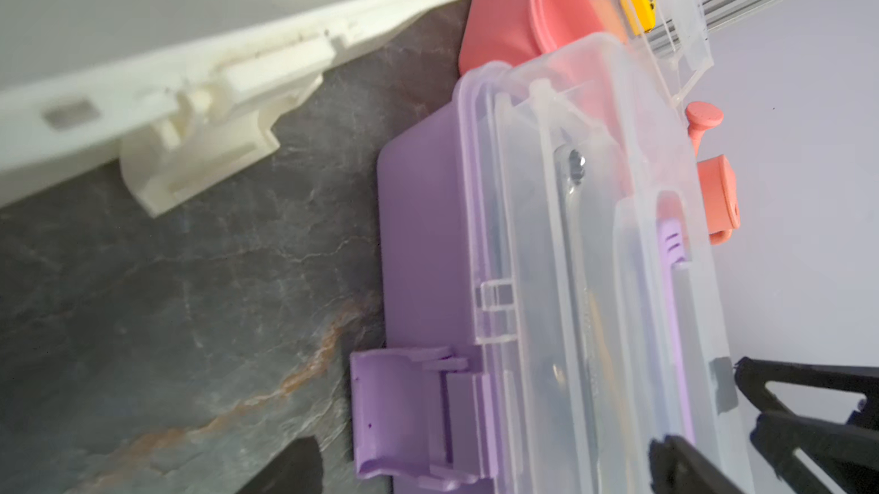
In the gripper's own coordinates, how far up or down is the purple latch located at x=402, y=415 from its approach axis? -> down: 0.042 metres
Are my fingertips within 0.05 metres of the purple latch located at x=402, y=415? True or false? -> false
